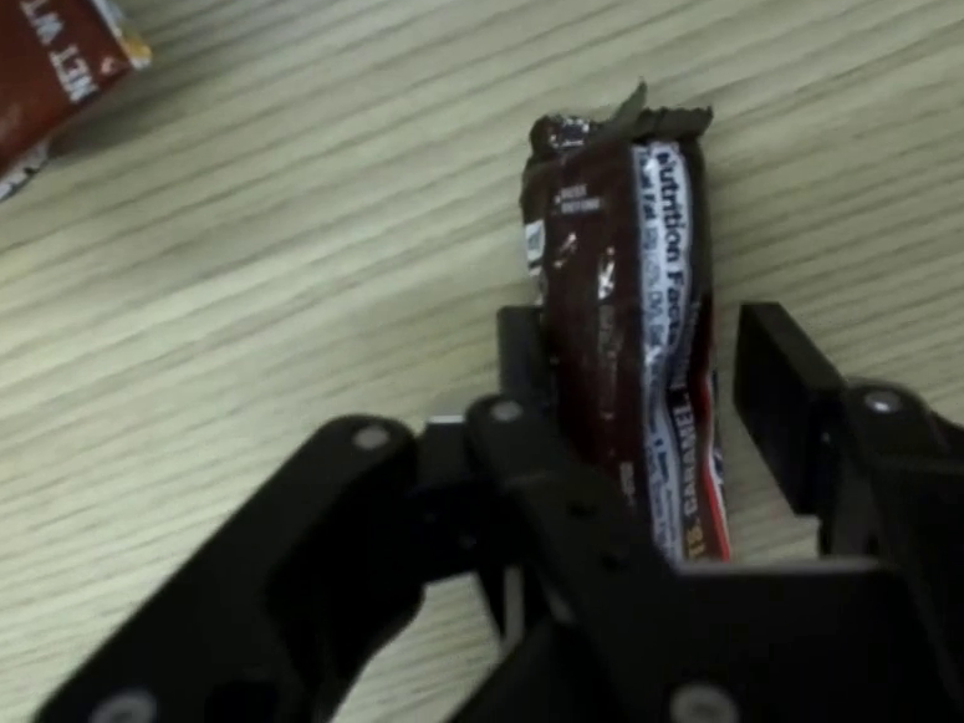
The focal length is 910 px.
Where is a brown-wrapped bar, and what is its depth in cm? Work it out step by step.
Position in the image: (616, 179)
Edge pixels: (544, 328), (713, 321)
Apparent span = √((713 - 544)² + (328 - 321)²) = 169 px
Real span ≈ 3.1 cm
Distance from the camera = focal length × real span / apparent span = 910 × 3.1 / 169 = 16.7 cm
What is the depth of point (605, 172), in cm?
15.7
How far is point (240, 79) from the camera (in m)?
0.185
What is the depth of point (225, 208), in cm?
18.5
